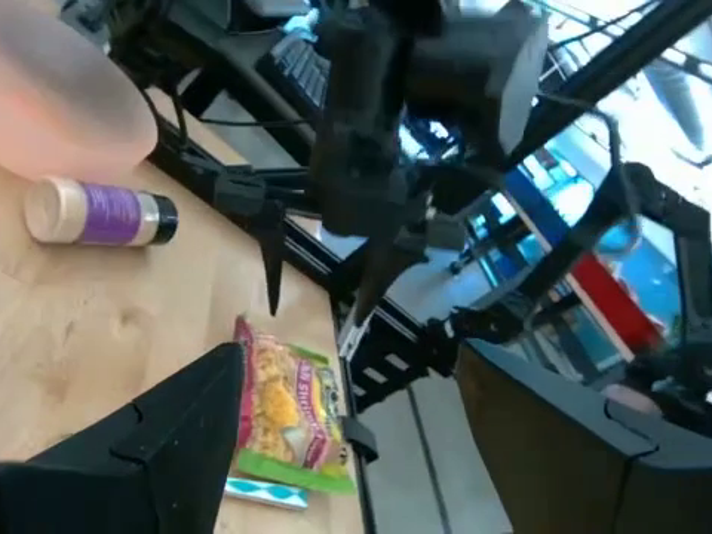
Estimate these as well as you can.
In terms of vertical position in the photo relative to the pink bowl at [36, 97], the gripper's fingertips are further down.
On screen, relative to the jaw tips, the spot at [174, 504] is lower.
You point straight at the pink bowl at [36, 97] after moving 24.6 cm to the left and 5.7 cm up.
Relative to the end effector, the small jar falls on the left.
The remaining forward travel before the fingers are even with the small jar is 23.7 cm.
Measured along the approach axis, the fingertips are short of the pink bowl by 35.1 cm.
